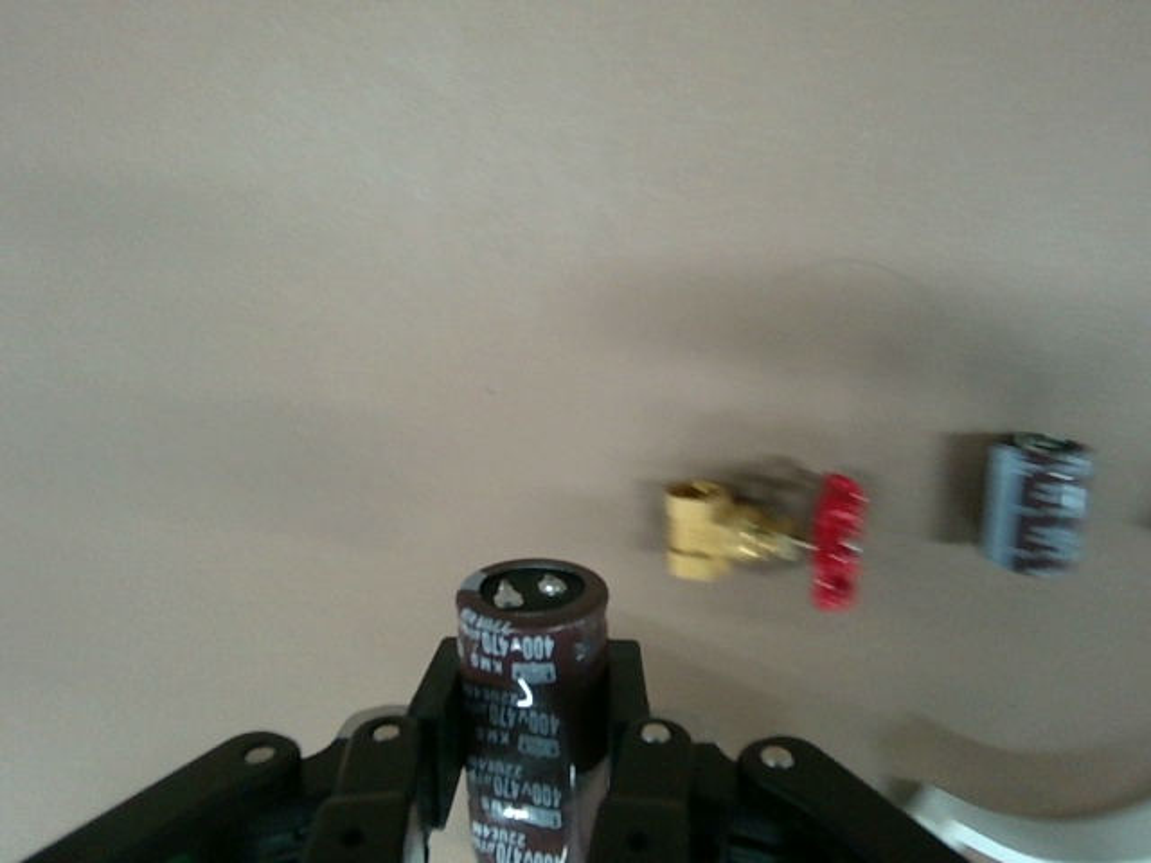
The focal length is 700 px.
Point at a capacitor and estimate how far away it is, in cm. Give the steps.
Pixel: (1036, 471)
Edges: (1024, 572), (1045, 435)
Apparent size = sqrt((1045 - 1024)^2 + (572 - 435)^2) = 139 px
Real size: about 5.1 cm
Depth = focal length * real size / apparent size = 700 * 5.1 / 139 = 25.7 cm
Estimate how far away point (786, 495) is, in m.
0.285
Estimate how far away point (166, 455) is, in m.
0.324
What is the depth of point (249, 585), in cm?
33.7
